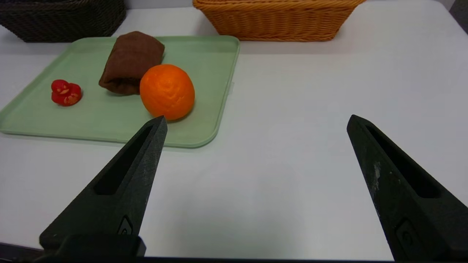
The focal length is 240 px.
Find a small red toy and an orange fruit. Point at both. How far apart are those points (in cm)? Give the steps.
Small red toy: pixel (65, 90), depth ≈ 37.9 cm
Orange fruit: pixel (166, 86), depth ≈ 30.5 cm
Difference across the image ≈ 18.5 cm
Depth difference = 37.9 - 30.5 = 7.4 cm
Distance = √(difference across the image² + depth difference²) = √(18.5² + 7.4²) = 19.9 cm
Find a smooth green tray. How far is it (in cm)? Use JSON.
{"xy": [108, 116], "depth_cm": 37.4}
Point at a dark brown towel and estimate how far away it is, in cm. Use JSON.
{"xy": [137, 51], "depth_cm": 38.3}
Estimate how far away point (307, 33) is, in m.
0.434
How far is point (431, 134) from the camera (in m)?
0.299
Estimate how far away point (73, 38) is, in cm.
53.3
